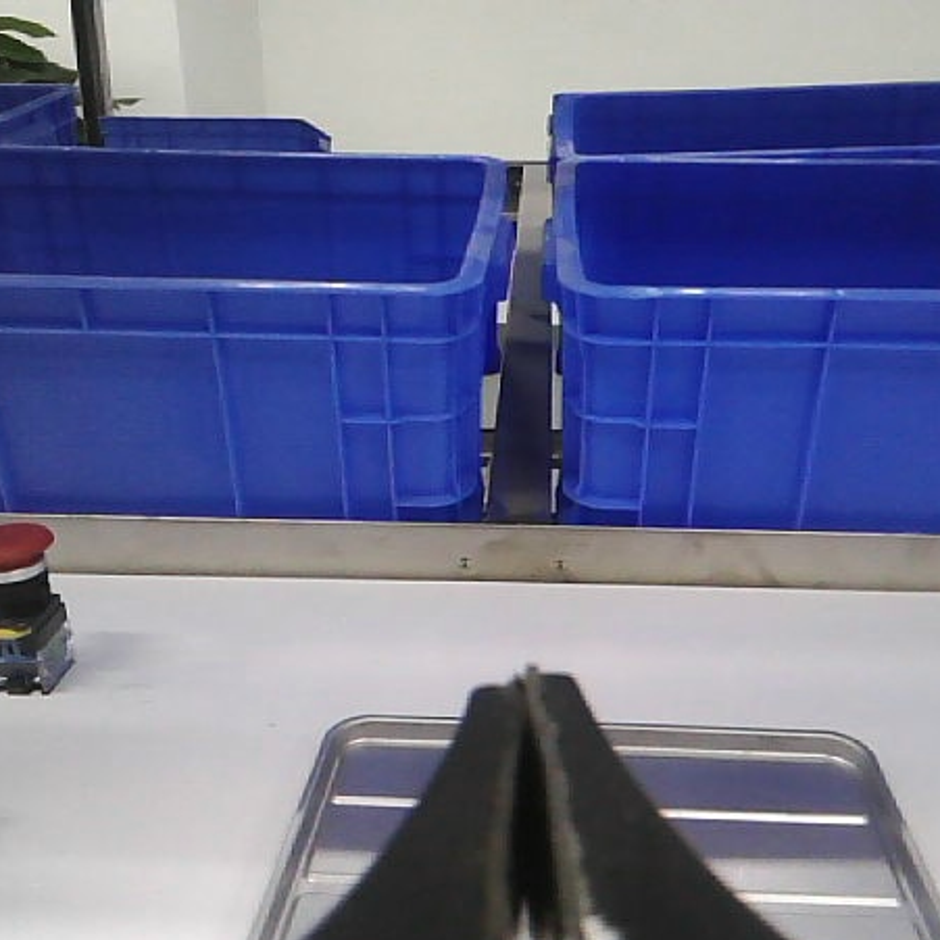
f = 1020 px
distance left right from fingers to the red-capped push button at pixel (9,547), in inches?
9.2in to the left
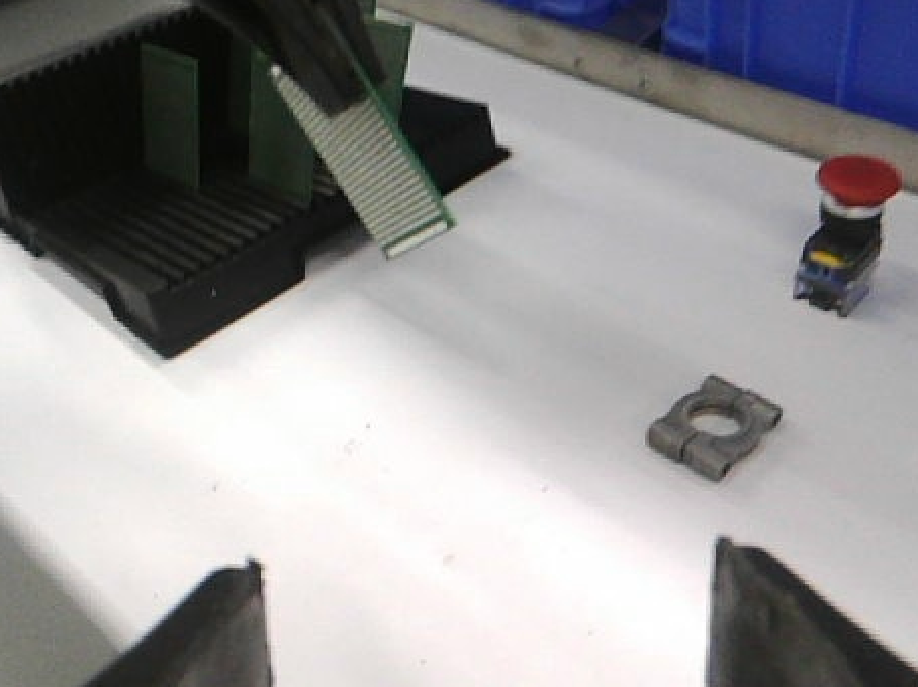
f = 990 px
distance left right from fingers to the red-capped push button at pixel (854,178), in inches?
7.0in to the right
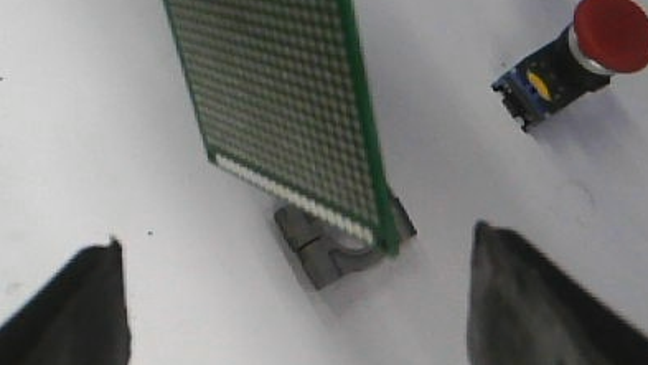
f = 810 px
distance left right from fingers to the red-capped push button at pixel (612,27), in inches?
5.4in to the right
